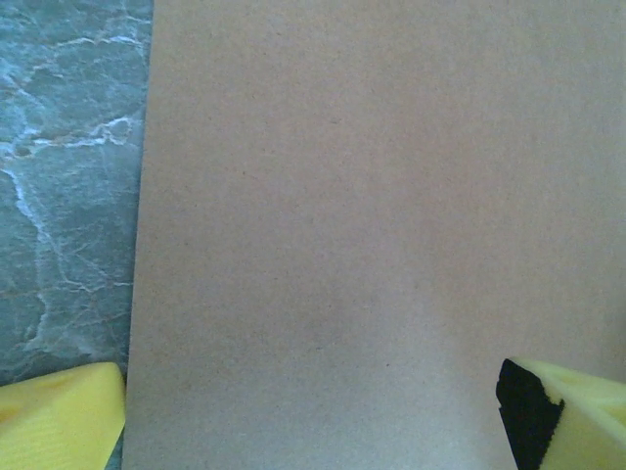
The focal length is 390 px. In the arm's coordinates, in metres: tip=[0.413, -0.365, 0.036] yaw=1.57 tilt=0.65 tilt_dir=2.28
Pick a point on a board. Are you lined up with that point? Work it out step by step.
Board: pixel (371, 215)
Spot straight below the gripper: (282, 356)
Offset right in the image: about 0.029 m
Offset up in the image: about 0.040 m
Image right, in the arm's axes = (cos(yaw), sin(yaw)) = (cos(1.57), sin(1.57)) = (0.001, 1.000)
Image up, in the arm's axes = (-sin(yaw), cos(yaw)) = (-1.000, 0.001)
Move = offset right * image right + offset up * image up = 0.029 * (0.001, 1.000) + 0.040 * (-1.000, 0.001) = (-0.040, 0.029) m
New position = tip + move = (0.413, -0.365) + (-0.040, 0.029) = (0.373, -0.336) m
Distance to move = sqrt((-0.040)^2 + 0.029^2) = 0.049 m
Lined up (within 0.02 m)? 0.049 >= 0.02, so no
